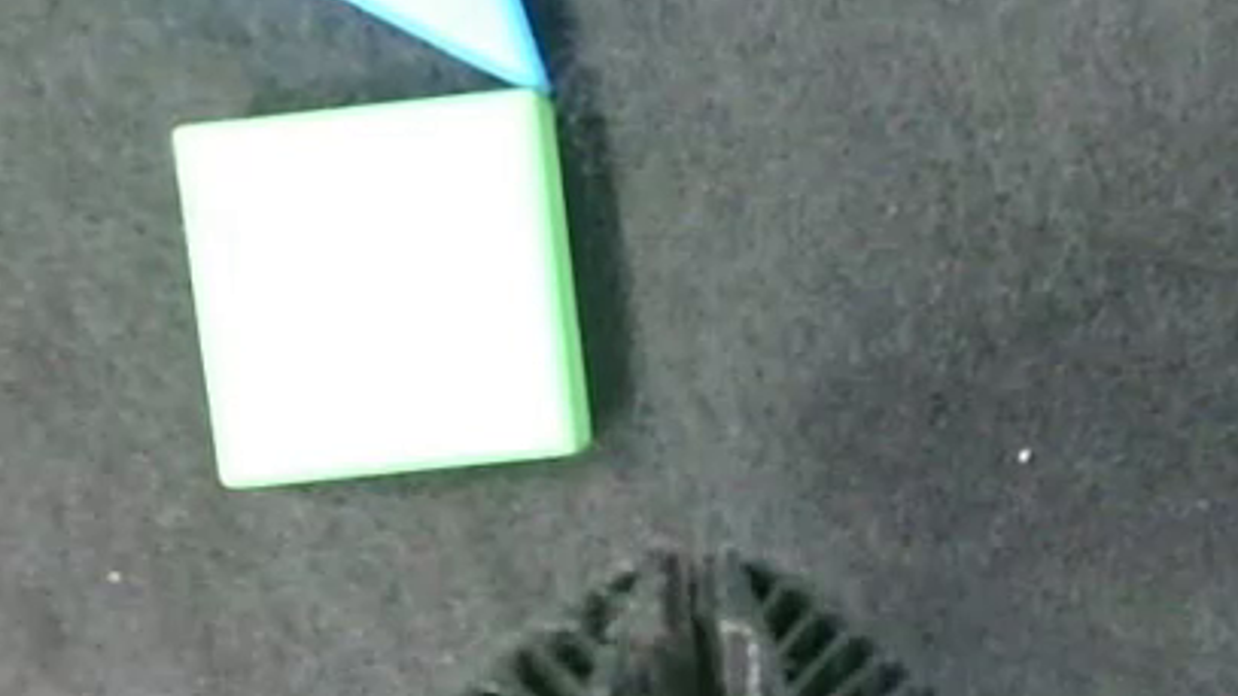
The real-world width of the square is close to 4 centimeters.
